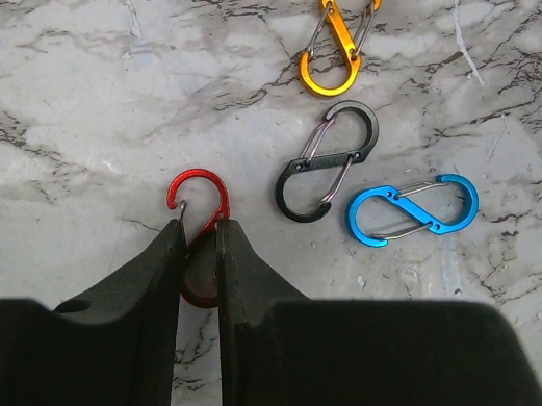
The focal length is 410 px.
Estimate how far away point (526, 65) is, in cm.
16.2
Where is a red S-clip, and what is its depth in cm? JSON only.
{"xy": [192, 298], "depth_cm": 15.1}
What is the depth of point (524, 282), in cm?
16.1
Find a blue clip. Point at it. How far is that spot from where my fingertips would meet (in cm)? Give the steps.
Where the fingertips would meet: pixel (201, 229), depth ≈ 14.9 cm
Blue clip: pixel (396, 196), depth ≈ 15.2 cm
Forward = object depth − fingertip depth = 15.2 − 14.9 = 0.3 cm
Right of the fingertips ≈ 7.3 cm
Down from the fingertips ≈ -1.2 cm
Total distance = √(forward² + right² + down²) = √(0.3² + 7.3² + (-1.2)²) = 7.4 cm
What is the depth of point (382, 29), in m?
0.159
